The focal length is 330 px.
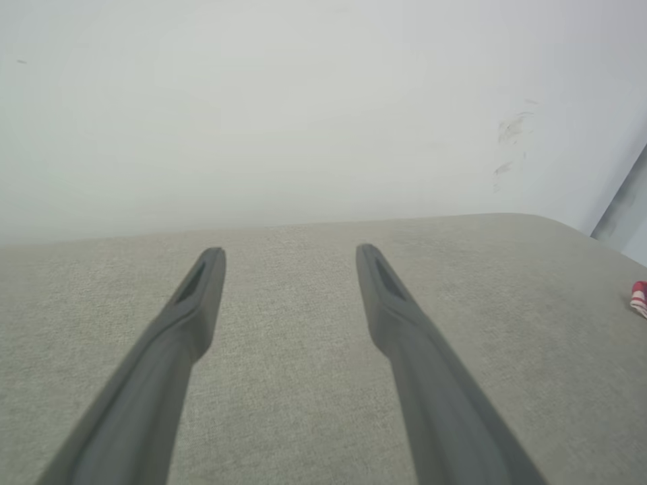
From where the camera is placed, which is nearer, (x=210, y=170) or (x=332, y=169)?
(x=210, y=170)

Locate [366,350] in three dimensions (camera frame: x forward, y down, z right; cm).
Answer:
(25.5, 8.2, 3.3)

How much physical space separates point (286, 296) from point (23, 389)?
0.619 feet

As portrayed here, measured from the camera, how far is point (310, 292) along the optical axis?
0.992ft

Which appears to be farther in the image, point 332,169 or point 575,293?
point 332,169

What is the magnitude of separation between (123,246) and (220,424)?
0.239 metres

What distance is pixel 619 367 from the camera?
0.283 meters

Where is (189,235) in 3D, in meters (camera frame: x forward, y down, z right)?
(0.382, -0.009, -0.159)

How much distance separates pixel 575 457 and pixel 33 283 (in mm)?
430

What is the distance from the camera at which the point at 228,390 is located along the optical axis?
8.30 inches

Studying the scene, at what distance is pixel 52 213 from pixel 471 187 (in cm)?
79.3

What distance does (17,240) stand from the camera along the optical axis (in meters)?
0.467

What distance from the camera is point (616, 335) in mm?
317

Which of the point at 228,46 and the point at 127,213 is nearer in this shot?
the point at 228,46

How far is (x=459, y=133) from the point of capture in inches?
25.82

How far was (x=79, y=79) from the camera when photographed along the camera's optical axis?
0.397 metres

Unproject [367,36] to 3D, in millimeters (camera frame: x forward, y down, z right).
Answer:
(499, -321, 69)

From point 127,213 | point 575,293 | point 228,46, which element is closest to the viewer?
point 575,293

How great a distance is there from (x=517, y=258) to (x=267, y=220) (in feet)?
1.293

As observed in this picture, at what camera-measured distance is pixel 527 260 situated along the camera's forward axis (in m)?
0.418

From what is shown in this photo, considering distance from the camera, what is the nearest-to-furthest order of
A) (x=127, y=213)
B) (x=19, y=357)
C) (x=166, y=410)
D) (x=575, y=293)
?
(x=166, y=410) < (x=19, y=357) < (x=575, y=293) < (x=127, y=213)

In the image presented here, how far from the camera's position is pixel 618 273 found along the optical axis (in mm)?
430

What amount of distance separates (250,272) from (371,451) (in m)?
0.185
